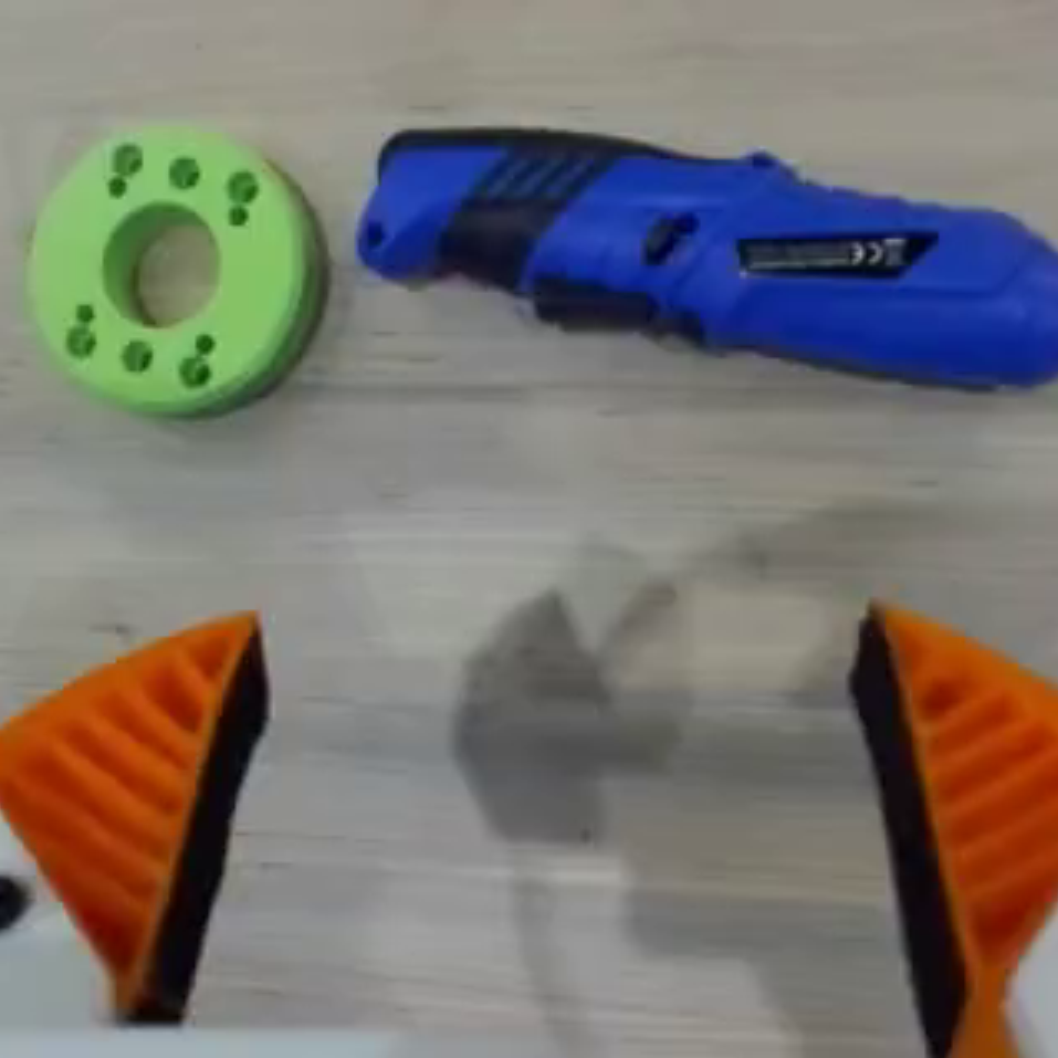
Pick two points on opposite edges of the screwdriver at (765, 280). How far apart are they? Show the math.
Actual size ≈ 4.9 cm
Opposite edges: (755, 348), (783, 164)
Size in the image = √((783 - 755)² + (348 - 164)²) = 186 px
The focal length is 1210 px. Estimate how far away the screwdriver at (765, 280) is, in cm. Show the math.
Distance from the camera = focal length × actual size / size in the image = 1210 × 4.9 / 186 = 31.9 cm
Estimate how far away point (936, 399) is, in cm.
35.1
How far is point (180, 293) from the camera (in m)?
0.383
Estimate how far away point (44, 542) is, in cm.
39.1
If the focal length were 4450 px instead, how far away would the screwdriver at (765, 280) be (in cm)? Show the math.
Distance from the camera = focal length × actual size / size in the image = 4450 × 4.9 / 186 = 117.2 cm
